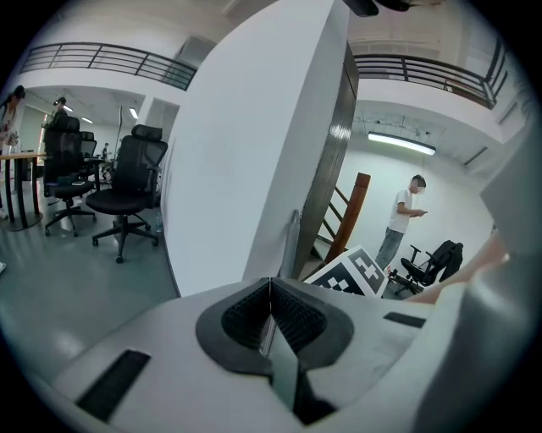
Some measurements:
point (357,157) camera range (centimetres)	228
distance to point (334,236) minus distance to point (241,194) (centimetres)	125
point (312,169) distance from viewpoint (centimetres)	21
